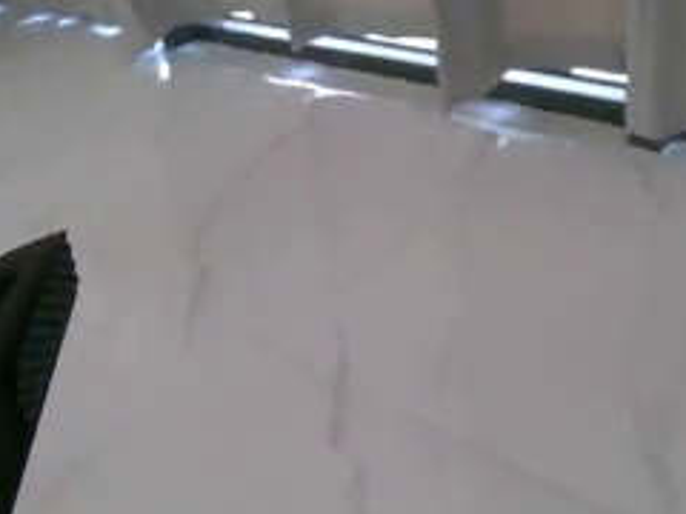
Which is nearer to us in this shot, the point at 98,264 or the point at 64,478?
Answer: The point at 64,478.
The point at 192,458 — depth?
Answer: 1.16 m.
For the log: distance between the point at 255,266 and the point at 64,478?
Answer: 0.50 m.
what is distance between the point at 192,458 and the point at 270,215
Answer: 0.61 m.
How far apart, point to point, are the point at 98,264 and the point at 98,358?
Answer: 0.27 m.
